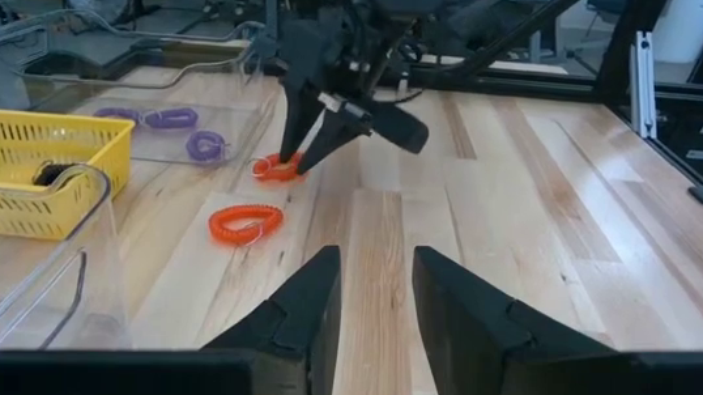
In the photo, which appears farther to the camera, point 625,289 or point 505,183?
point 505,183

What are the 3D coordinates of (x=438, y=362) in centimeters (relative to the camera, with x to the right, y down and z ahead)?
(1.8, 3.4, 8.8)

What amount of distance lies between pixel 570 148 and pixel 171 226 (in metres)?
0.452

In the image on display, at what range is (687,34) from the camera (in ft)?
10.312

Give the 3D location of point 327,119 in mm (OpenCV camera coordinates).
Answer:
(-21, -66, 361)

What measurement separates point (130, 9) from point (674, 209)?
13.389 ft

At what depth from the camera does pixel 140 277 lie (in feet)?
0.964

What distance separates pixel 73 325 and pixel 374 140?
34.1cm

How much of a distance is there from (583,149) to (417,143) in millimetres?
266

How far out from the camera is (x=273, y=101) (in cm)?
57.0

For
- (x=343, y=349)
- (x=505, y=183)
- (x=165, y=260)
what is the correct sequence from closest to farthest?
(x=343, y=349), (x=165, y=260), (x=505, y=183)

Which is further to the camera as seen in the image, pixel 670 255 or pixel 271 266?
pixel 670 255

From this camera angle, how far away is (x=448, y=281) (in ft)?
0.278

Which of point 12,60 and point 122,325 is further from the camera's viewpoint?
point 12,60

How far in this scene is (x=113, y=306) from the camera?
272mm

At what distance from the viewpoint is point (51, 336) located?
248mm

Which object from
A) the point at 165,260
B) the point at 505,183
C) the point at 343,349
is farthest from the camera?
the point at 505,183

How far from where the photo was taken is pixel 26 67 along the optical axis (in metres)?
0.466

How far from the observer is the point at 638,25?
0.582m

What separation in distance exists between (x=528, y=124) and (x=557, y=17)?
0.573 feet

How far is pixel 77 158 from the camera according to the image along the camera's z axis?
14.82 inches

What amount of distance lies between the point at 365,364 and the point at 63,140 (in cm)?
32.9

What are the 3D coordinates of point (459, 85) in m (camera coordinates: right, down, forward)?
(0.165, -0.172, 0.652)
